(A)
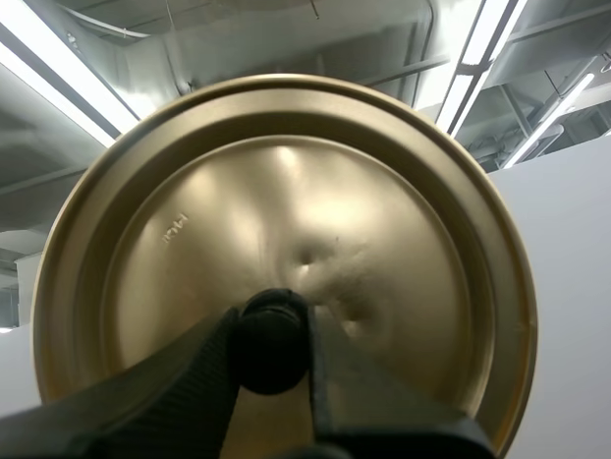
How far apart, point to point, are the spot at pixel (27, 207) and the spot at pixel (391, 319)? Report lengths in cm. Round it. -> 341 cm.
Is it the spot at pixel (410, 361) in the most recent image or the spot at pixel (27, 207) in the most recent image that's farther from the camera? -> The spot at pixel (27, 207) in the most recent image.
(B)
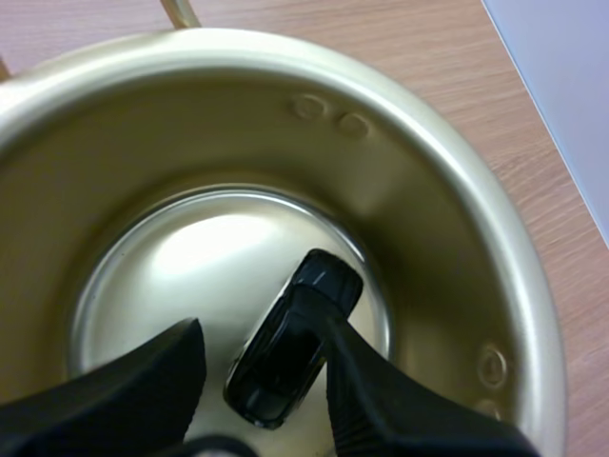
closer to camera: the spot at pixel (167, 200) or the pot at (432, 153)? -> The pot at (432, 153).
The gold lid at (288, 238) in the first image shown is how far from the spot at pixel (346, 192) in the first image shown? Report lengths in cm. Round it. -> 3 cm.
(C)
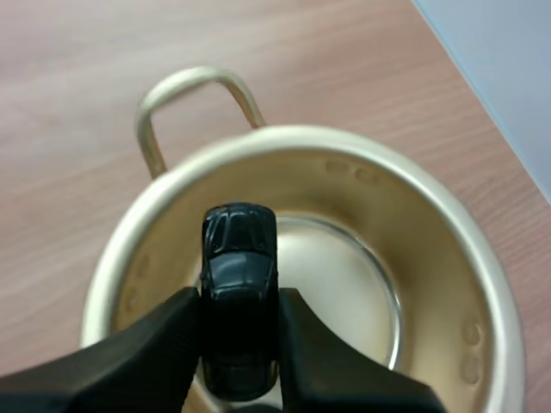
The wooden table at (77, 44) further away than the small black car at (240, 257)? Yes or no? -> Yes.
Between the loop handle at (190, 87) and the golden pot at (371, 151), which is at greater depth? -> The loop handle.
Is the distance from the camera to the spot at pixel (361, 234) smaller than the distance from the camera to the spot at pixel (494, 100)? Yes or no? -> Yes.
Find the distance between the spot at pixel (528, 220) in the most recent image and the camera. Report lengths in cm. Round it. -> 22 cm.
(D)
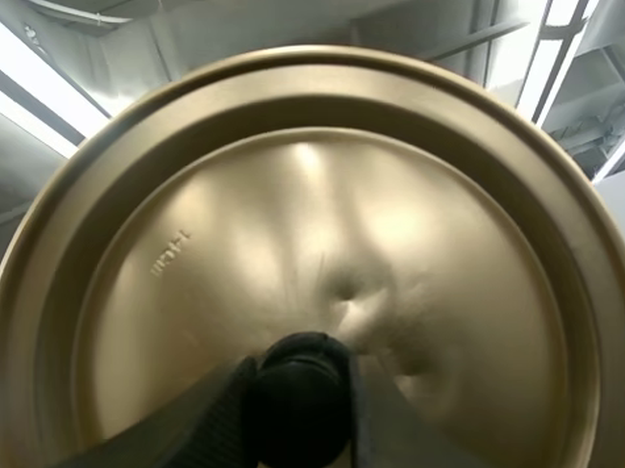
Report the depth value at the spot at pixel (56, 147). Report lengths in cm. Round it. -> 214 cm.
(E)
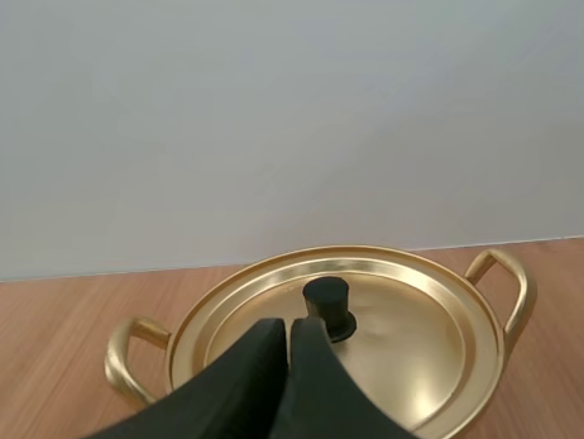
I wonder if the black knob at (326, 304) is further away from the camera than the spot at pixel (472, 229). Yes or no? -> No.
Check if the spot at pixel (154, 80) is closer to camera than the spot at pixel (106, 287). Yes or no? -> Yes.
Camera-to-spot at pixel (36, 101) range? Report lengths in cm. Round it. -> 39 cm.
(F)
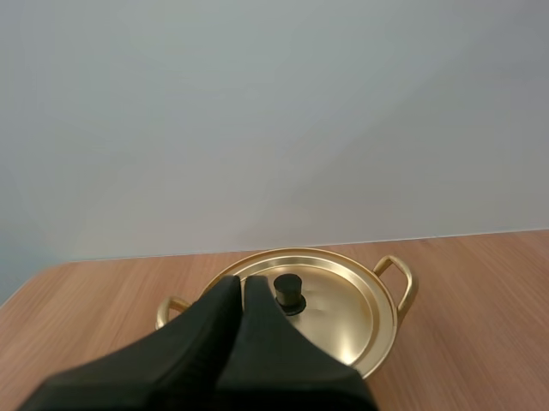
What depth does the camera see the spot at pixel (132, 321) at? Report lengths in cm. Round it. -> 37 cm.
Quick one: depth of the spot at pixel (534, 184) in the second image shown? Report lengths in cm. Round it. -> 19 cm.
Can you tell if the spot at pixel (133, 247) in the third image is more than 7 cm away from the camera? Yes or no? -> Yes.
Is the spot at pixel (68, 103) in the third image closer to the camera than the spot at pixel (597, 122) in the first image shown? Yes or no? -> Yes.
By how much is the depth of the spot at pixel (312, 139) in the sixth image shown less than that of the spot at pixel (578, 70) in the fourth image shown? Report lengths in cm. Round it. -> 310 cm.
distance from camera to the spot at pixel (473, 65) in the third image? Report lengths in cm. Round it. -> 25 cm.
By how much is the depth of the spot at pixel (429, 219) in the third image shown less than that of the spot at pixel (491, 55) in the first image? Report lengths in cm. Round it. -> 182 cm.
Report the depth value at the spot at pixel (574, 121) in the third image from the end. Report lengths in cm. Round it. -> 411 cm.
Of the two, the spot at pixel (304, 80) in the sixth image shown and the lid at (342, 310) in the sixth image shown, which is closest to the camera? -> The lid at (342, 310) in the sixth image shown.
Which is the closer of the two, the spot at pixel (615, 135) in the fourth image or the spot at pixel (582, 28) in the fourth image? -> The spot at pixel (582, 28) in the fourth image.
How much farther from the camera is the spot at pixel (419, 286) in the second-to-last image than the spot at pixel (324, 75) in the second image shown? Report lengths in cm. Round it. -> 18 cm.
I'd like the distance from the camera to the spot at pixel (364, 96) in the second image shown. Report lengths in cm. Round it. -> 11 cm.
